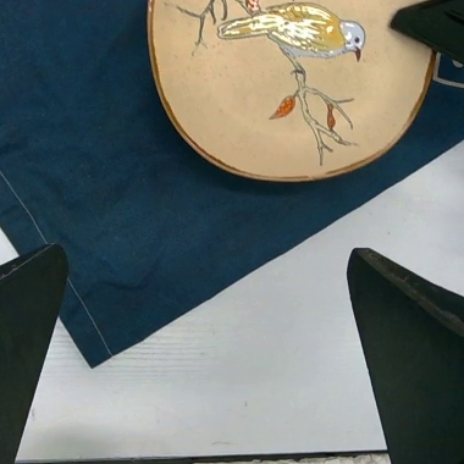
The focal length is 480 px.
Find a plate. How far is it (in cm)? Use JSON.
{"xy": [291, 36], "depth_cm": 32.1}
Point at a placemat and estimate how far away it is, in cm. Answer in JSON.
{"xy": [48, 133], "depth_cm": 35.5}
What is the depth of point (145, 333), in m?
0.370
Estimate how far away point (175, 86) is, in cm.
30.5
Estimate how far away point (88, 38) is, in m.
0.363
